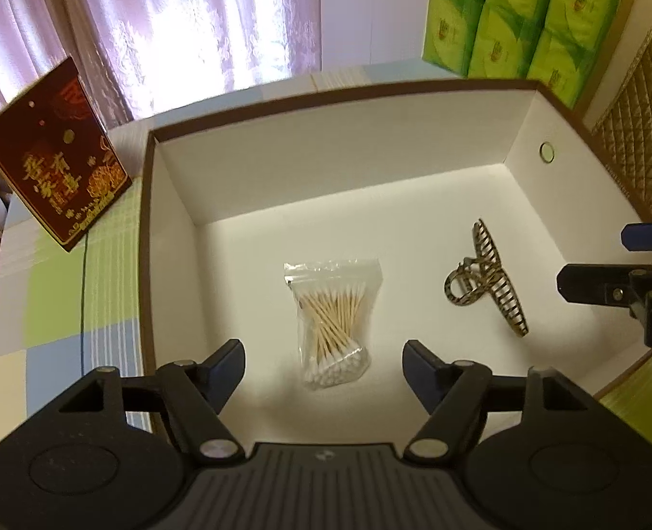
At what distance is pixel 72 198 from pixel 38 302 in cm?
11.1

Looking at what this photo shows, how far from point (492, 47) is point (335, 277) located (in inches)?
15.60

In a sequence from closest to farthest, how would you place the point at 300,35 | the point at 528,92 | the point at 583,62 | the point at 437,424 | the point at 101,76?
the point at 437,424 → the point at 528,92 → the point at 583,62 → the point at 101,76 → the point at 300,35

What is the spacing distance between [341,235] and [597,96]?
2.986ft

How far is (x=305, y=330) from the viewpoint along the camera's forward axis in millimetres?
252

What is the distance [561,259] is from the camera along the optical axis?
29.8 centimetres

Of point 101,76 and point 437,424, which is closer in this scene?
point 437,424

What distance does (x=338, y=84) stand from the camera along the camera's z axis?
1.416 ft

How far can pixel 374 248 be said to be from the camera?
0.304m

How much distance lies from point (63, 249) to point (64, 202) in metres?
0.064

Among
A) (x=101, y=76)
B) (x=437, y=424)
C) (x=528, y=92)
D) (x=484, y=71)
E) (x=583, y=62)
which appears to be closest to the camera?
(x=437, y=424)

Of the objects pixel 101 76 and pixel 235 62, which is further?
pixel 235 62

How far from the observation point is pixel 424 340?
10.39 inches

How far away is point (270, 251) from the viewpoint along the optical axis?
0.990 ft

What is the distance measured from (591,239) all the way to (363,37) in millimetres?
910

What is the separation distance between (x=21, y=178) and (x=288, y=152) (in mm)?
231

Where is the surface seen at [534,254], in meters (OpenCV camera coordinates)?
(0.200, -0.009, 0.302)

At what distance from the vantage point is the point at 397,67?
46.0cm

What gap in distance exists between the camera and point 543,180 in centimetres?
30.1

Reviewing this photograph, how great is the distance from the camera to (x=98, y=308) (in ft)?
0.896

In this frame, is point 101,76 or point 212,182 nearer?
point 212,182

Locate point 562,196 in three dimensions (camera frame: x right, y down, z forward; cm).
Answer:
(22.4, -6.4, 28.2)

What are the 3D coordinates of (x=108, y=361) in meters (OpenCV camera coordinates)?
(-0.180, 0.081, 0.250)
